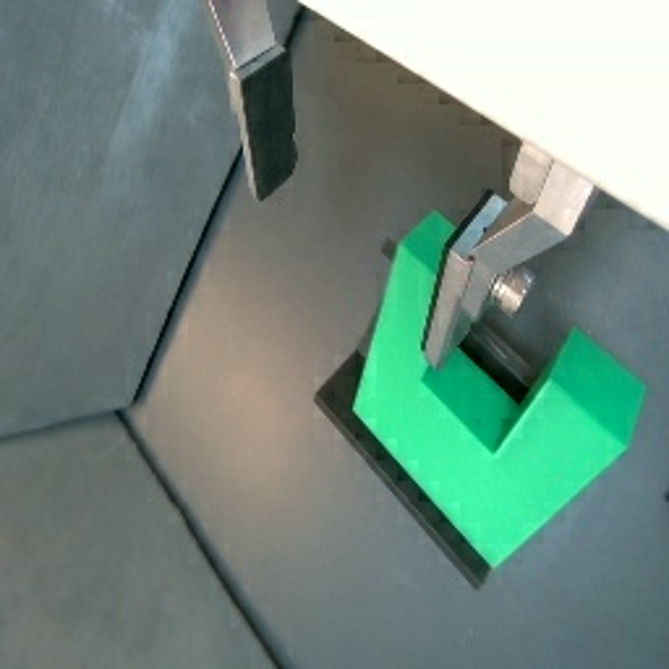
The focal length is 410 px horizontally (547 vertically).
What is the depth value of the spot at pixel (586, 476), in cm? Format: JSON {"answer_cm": 15.3}
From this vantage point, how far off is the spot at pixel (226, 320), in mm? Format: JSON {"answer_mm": 327}
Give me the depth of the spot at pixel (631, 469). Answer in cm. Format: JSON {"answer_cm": 21.5}
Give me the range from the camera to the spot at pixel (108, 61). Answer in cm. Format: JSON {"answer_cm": 28.1}
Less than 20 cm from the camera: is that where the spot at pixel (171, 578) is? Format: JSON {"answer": false}
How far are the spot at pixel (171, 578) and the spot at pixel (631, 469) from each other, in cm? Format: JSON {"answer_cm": 31.3}
